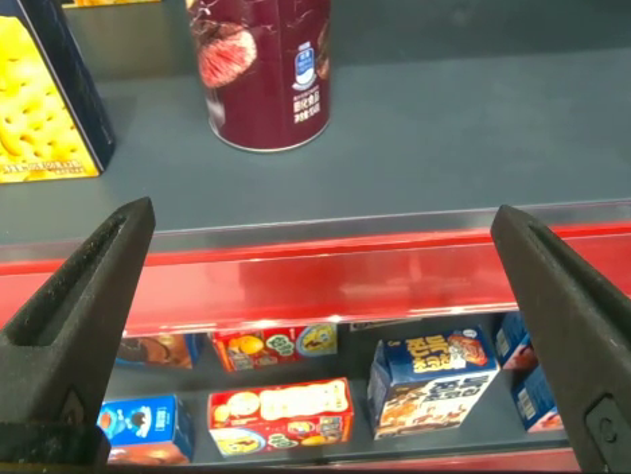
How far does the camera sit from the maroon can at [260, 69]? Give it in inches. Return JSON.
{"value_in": 7.8}
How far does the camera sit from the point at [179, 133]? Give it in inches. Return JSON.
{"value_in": 9.5}
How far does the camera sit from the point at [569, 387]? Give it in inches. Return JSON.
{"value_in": 3.6}
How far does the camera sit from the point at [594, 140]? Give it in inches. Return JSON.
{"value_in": 9.3}
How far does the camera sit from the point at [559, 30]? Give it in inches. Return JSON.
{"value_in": 12.0}
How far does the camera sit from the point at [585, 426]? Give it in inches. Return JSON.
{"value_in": 3.4}
